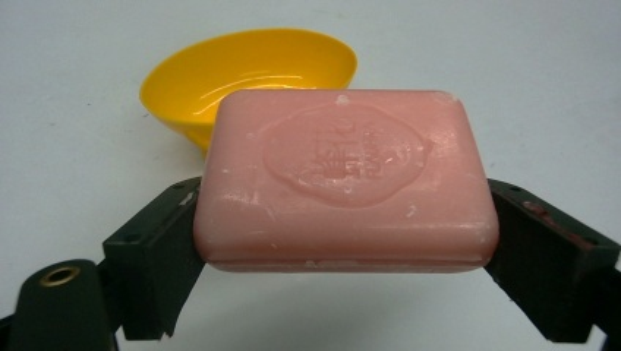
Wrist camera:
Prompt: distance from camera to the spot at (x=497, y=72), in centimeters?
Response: ~29.0 cm

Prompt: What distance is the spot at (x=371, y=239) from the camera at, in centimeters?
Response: ~7.2 cm

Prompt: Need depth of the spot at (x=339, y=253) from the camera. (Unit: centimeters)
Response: ~7.3 cm

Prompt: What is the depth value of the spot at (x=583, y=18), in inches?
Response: ~13.9 in

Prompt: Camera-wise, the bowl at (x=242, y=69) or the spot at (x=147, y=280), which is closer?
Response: the spot at (x=147, y=280)

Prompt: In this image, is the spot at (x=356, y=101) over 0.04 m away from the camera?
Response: yes

